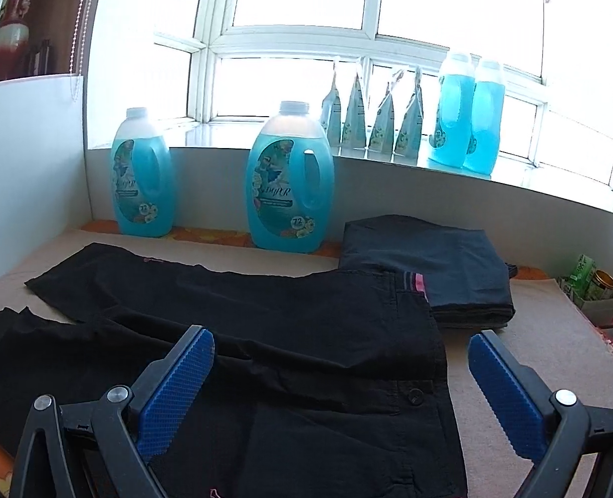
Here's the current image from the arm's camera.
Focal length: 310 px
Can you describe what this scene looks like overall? Dark clothing is spread over a pale surface in front of a bright window, with a folded dark item lying at the back. Bottles of blue liquid and a row of pouches stand around the window area. Two gripper fingers with blue textured pads reach in from the bottom corners.
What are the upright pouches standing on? The pouches are standing on the windowsill, next to two bottles of blue liquid.
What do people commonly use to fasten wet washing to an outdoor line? Clothes pegs
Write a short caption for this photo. Robot gripper facing dark laundry by a window
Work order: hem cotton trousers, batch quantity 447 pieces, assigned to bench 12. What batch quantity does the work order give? The work order gives a batch quantity of 447 pieces.
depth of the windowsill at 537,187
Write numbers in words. Five hundred forty-six millimetres
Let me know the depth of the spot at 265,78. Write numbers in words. One thousand thirty-one millimetres
